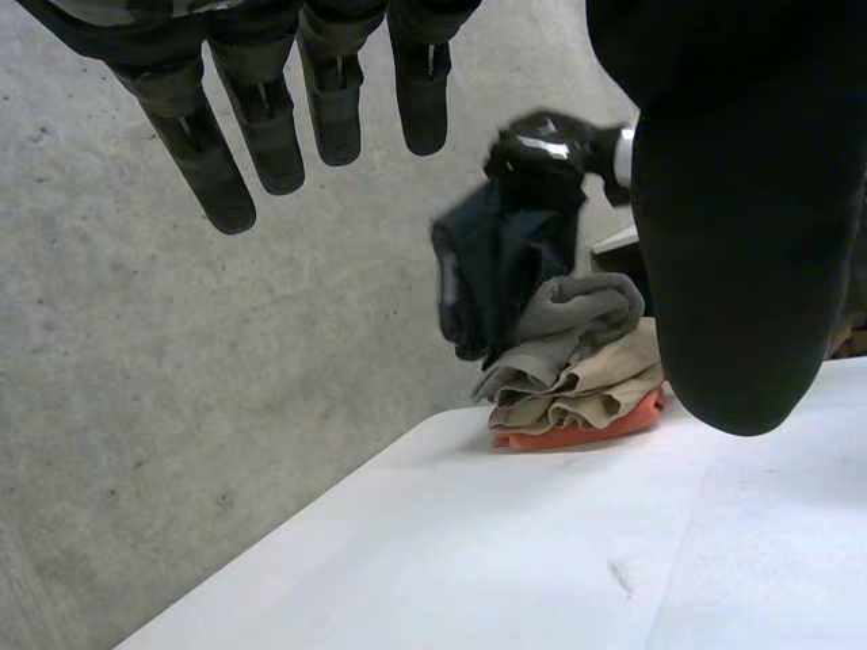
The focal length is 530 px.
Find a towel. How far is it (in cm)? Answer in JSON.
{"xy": [573, 317], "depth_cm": 63.8}
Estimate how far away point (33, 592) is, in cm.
53.4
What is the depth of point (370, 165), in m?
1.032
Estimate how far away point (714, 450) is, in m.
0.524
